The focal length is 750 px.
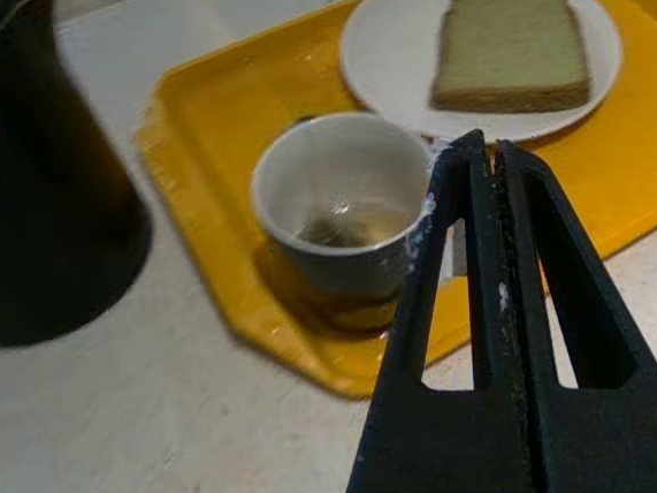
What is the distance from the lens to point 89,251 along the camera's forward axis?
425 millimetres

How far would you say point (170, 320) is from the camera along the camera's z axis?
0.446 meters

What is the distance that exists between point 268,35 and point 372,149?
200mm

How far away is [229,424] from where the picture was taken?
1.328 feet

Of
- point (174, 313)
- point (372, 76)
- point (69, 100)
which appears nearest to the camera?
point (69, 100)

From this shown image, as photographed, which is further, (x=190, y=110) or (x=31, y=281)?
(x=190, y=110)

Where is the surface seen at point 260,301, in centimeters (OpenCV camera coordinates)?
(-3.7, 3.0, 42.9)

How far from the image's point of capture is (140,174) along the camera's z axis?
0.515 m

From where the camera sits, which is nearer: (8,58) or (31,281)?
(8,58)

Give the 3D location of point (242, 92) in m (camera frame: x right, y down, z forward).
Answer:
(-0.062, -0.113, 0.553)

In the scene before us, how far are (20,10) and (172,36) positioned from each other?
0.277 metres

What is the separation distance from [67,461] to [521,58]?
37.4 centimetres

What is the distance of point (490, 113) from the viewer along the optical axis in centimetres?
50.5

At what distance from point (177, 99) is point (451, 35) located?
0.203 meters

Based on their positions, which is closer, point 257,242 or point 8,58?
point 8,58

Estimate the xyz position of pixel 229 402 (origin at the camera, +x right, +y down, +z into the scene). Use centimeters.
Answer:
(-5.1, 8.2, 41.3)

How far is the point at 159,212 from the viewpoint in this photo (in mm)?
495

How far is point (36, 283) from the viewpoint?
41.6 cm

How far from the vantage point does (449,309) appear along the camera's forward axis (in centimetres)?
41.4

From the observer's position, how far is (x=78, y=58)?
597mm

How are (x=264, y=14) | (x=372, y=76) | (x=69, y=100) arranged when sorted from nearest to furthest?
(x=69, y=100), (x=372, y=76), (x=264, y=14)

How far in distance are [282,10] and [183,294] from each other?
27.6 centimetres

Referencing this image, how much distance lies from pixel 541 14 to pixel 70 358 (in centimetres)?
39.2
